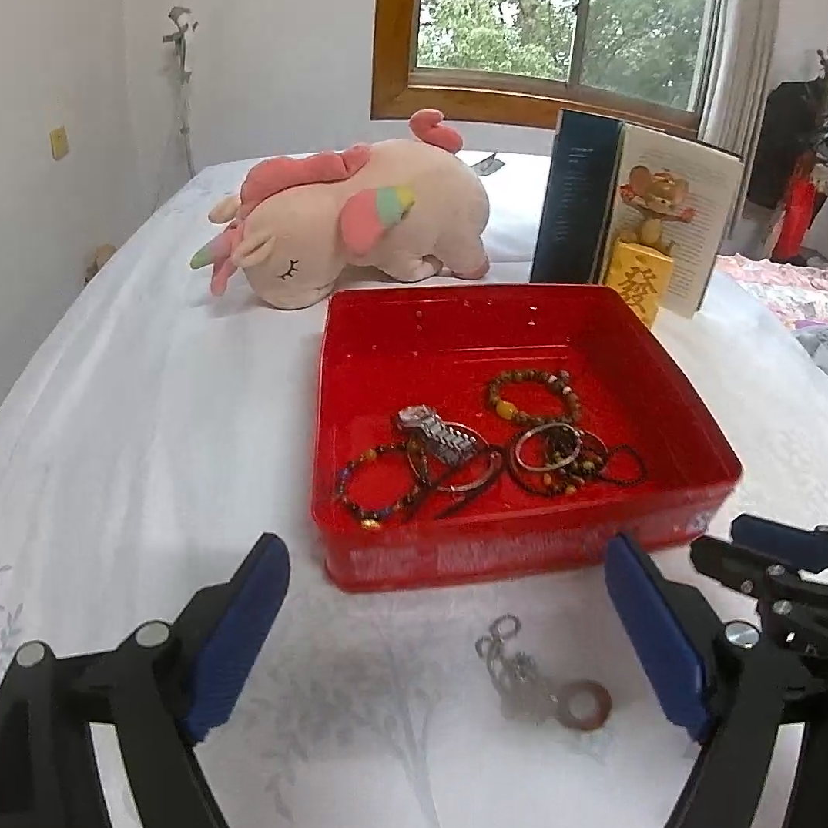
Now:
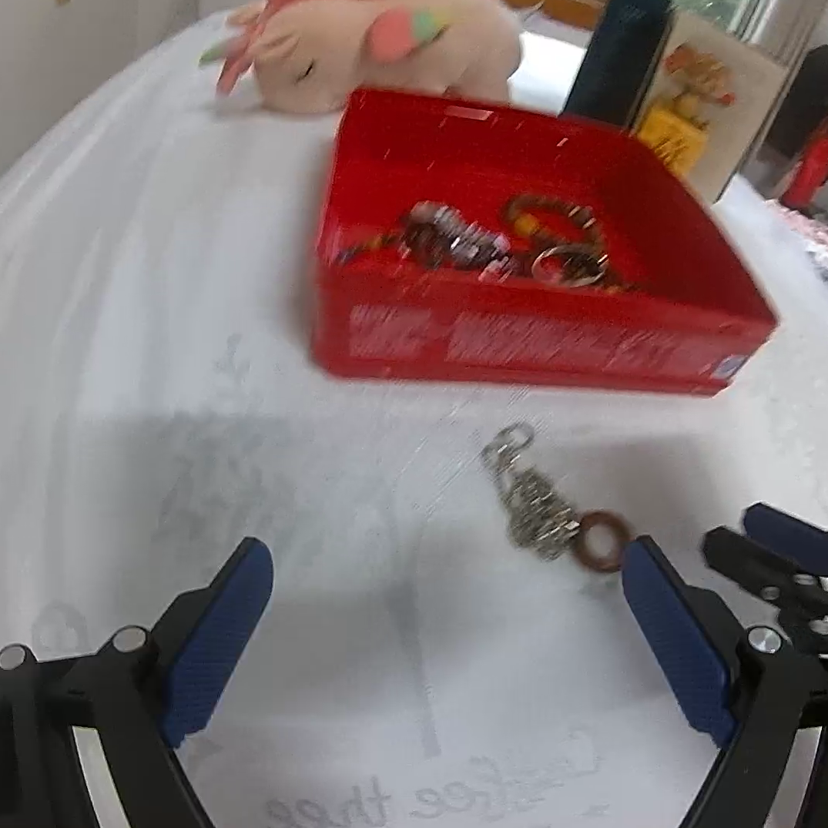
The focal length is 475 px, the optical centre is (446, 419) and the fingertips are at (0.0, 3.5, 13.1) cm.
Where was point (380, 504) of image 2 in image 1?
[394, 696]
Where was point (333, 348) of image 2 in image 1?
[341, 575]
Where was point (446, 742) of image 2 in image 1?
out of view
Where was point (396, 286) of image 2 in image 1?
[382, 536]
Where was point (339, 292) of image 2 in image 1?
[337, 540]
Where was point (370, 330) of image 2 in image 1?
[368, 563]
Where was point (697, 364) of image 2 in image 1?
[667, 527]
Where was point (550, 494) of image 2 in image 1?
[535, 672]
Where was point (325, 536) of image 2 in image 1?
[352, 724]
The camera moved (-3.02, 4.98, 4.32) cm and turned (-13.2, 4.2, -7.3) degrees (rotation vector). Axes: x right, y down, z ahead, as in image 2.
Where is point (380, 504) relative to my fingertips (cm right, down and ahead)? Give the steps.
Match in image 1: (394, 696)
Lens distortion: too large to triangulate
Estimated depth ≈ 19.1 cm
Right of the camera = (x - centre x) * depth / focal length = (380 - 446) * 19.1 / 475 = -2.7 cm
Down from the camera = (y - centre y) * depth / focal length = (504 - 419) * 19.1 / 475 = 3.4 cm
Offset = (right, down, depth) - fingertips = (-2.7, 3.4, 19.1) - (0.0, 3.5, 13.1) = (-2.7, -0.1, 6.0) cm
Would the fingertips close on that exact spot? no
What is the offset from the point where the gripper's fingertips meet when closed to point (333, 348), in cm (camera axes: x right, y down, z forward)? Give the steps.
Match in image 1: (341, 575)
Lens distortion: too large to triangulate
Estimated depth ≈ 20.4 cm
Right of the camera ≈ -5.0 cm
Down from the camera ≈ -3.2 cm
Offset = (right, down, depth) - fingertips = (-5.0, -3.2, 20.4) - (0.0, 3.5, 13.1) = (-5.0, -6.7, 7.3) cm
Would the fingertips close on that exact spot? no
